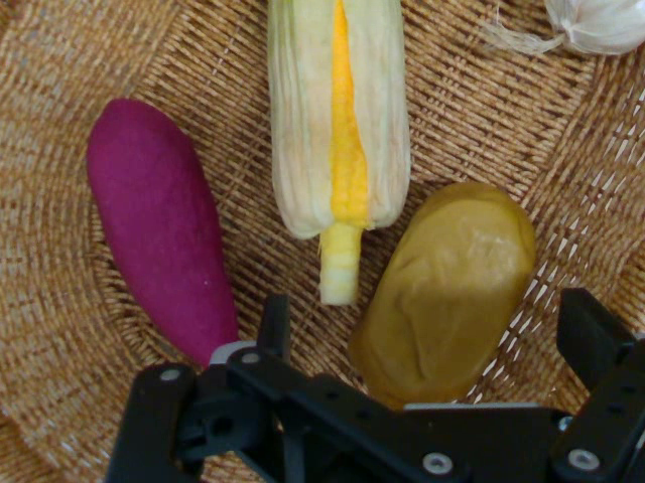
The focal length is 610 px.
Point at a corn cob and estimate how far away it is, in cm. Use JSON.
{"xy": [338, 121], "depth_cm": 22.2}
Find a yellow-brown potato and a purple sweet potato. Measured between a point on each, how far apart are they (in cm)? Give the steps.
Yellow-brown potato: at (454, 292), depth ≈ 21.0 cm
Purple sweet potato: at (162, 231), depth ≈ 23.6 cm
Difference across the image ≈ 10.9 cm
Depth difference = 23.6 - 21.0 = 2.6 cm
Total distance = √(difference across the image² + depth difference²) = √(10.9² + 2.6²) = 11.2 cm
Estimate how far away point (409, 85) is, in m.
0.268
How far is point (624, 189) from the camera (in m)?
0.237
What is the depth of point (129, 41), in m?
0.279
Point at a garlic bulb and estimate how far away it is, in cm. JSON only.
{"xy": [595, 20], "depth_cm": 22.2}
